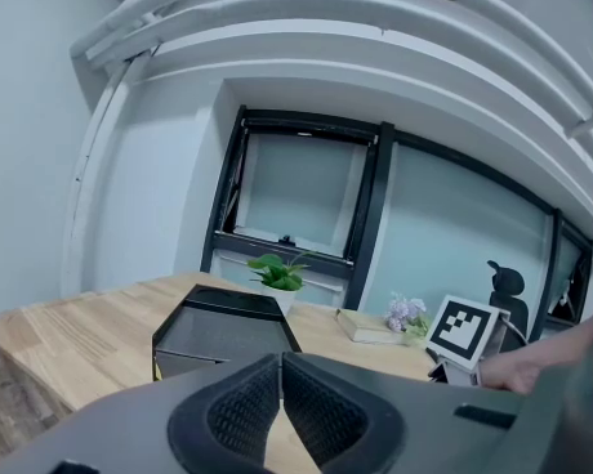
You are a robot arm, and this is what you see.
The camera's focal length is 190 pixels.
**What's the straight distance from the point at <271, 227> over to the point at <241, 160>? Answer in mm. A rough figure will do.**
Close to 492 millimeters.

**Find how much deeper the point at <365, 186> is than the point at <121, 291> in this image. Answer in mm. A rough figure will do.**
686 millimeters farther.

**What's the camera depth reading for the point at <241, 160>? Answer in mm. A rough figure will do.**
It's about 1236 millimeters away.

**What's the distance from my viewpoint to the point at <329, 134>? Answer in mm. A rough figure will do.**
Depth: 1120 millimeters.

